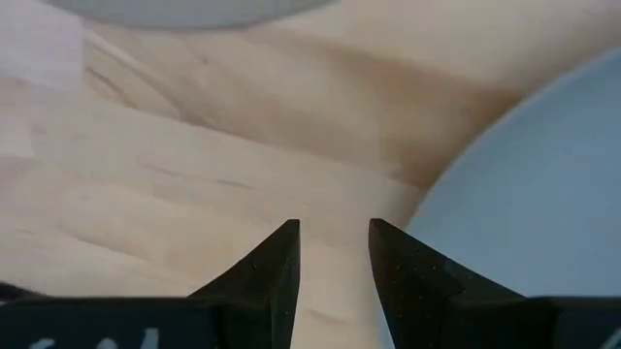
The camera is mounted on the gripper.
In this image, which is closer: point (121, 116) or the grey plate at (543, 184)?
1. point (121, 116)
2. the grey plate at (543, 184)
2. the grey plate at (543, 184)
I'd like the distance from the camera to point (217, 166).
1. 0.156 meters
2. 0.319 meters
1. 0.156 meters
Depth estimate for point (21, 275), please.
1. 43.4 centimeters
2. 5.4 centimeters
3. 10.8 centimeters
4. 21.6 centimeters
4. 21.6 centimeters
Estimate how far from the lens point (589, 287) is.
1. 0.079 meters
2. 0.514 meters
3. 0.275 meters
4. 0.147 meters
4. 0.147 meters
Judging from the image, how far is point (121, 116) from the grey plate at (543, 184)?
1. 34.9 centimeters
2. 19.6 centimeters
2. 19.6 centimeters
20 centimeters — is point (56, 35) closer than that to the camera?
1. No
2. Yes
2. Yes
